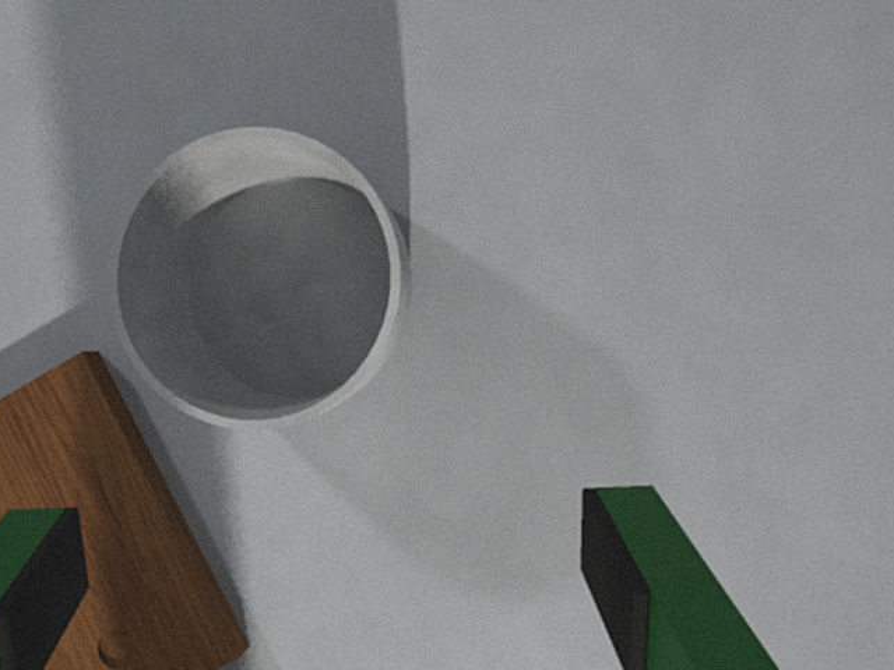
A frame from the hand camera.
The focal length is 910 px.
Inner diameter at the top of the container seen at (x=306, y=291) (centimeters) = 13
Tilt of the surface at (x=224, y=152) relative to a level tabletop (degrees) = 89
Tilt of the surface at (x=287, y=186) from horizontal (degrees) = 1
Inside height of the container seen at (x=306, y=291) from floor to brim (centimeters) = 8
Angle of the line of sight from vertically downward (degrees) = 5
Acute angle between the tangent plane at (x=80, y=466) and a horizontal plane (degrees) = 0
